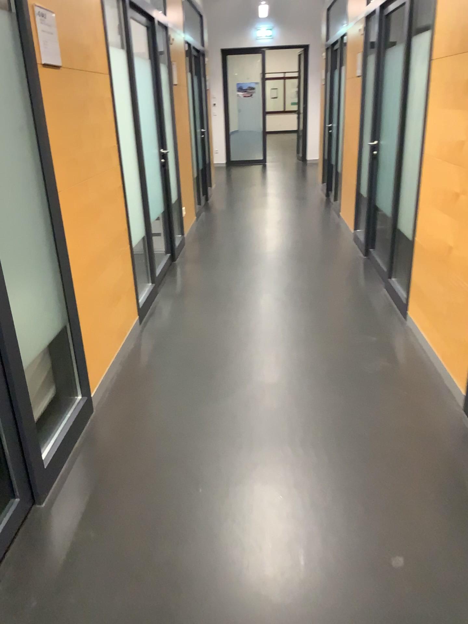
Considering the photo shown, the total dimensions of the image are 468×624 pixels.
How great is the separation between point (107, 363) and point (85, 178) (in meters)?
0.98

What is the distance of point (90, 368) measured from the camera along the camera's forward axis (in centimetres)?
264

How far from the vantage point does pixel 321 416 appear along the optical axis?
246 centimetres

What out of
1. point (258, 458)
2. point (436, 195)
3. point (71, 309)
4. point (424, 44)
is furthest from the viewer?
point (424, 44)

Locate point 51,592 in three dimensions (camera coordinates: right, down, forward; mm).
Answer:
(-567, 896, 1619)

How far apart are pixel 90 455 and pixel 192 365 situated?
34.8 inches

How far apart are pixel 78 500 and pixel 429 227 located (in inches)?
87.0

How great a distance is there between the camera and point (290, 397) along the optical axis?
2.63 metres

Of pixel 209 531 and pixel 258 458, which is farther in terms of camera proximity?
pixel 258 458

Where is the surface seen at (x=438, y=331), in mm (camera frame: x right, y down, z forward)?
(1132, 145, 2854)

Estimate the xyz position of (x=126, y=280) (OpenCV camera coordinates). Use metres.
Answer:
(-0.64, -0.15, 3.14)

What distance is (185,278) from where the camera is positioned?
177 inches

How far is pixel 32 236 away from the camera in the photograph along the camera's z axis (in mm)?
1992

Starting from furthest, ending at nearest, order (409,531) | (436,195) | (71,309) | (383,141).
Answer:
(383,141) → (436,195) → (71,309) → (409,531)

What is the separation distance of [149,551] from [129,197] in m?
2.44

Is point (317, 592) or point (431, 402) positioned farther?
point (431, 402)

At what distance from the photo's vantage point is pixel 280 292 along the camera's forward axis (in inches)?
159

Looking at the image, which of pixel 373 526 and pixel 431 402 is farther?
pixel 431 402

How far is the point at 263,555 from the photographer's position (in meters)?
1.72

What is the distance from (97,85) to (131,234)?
1086 millimetres

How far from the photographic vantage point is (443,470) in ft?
6.84

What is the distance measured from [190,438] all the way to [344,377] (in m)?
0.93

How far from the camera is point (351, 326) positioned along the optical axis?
337cm
